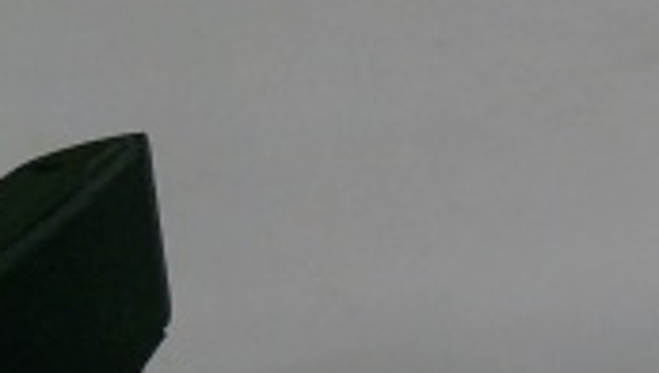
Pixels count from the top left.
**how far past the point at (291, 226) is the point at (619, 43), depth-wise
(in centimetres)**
4.9

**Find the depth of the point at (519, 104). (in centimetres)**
24.8

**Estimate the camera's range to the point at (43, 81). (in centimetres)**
25.5

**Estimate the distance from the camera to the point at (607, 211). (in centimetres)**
21.9

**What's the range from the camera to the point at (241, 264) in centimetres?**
21.0

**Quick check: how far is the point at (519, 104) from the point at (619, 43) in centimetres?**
5.0

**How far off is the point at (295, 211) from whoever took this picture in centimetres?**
22.1

